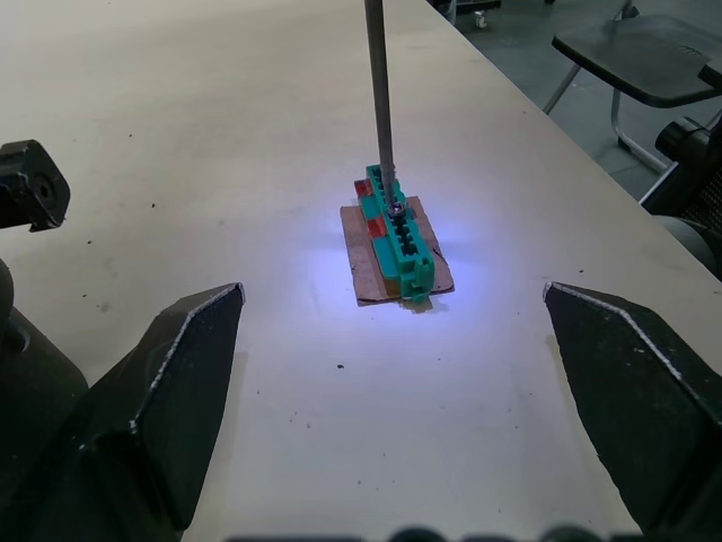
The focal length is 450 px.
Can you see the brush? nope
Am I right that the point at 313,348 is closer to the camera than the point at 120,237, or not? yep
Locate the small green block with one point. 397,235
